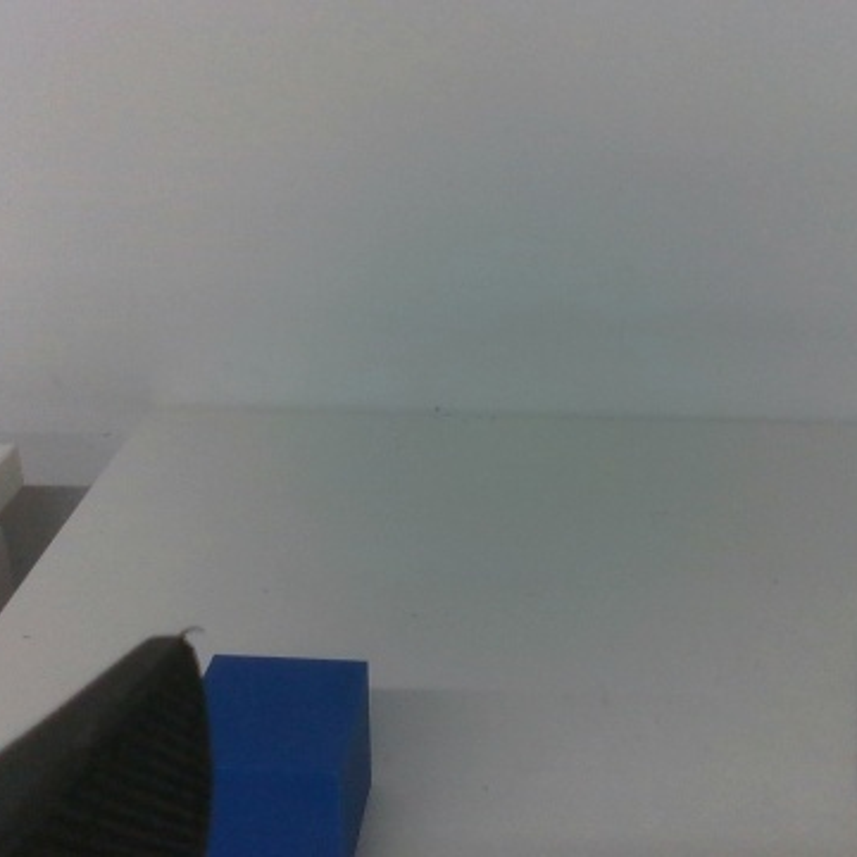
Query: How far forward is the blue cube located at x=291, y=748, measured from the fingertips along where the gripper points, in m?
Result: 0.157 meters forward.
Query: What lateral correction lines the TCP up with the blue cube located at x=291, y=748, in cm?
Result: About 6.3 centimeters left.
